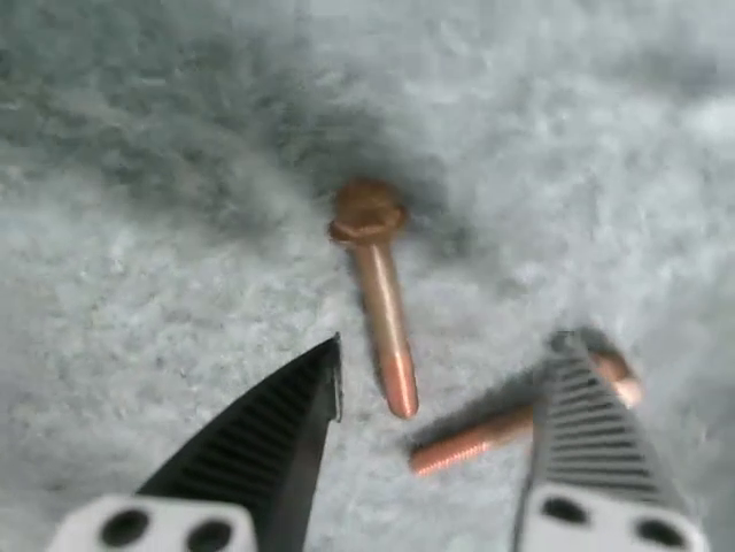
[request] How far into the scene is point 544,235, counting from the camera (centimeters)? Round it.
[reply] It's 13cm away.
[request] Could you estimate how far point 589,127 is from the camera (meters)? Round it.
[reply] The depth is 0.12m.
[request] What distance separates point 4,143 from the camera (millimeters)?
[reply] It's roughly 129mm from the lens.
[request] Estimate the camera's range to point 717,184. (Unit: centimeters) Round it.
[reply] Depth: 13cm.
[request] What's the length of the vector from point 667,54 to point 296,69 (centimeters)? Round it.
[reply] The distance is about 8cm.
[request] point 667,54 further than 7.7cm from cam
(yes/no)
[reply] yes
